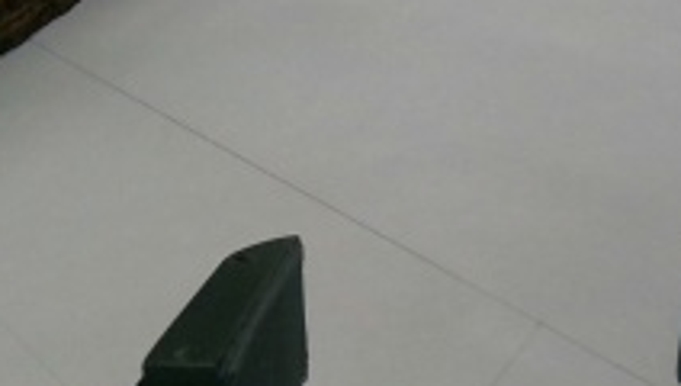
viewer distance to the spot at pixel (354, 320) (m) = 0.20
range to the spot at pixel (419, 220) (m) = 0.21
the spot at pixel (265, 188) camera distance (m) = 0.24
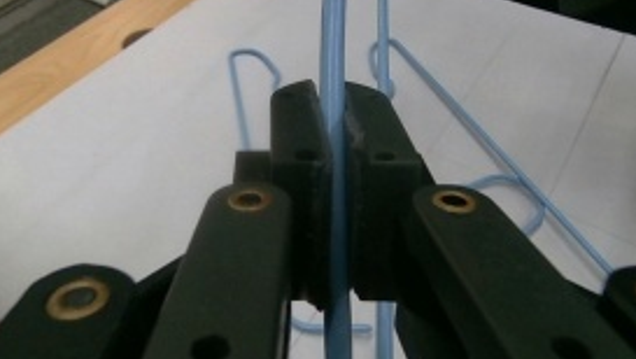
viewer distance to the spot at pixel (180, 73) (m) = 0.46
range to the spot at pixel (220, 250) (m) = 0.07
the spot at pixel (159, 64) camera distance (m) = 0.46
